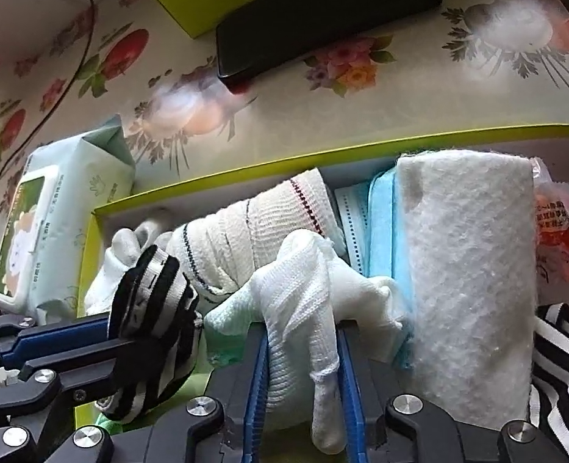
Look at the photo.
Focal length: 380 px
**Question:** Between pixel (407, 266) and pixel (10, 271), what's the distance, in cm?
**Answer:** 23.0

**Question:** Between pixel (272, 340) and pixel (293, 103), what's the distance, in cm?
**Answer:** 15.8

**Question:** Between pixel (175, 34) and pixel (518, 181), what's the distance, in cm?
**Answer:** 31.7

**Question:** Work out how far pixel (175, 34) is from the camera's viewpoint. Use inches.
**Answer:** 12.0

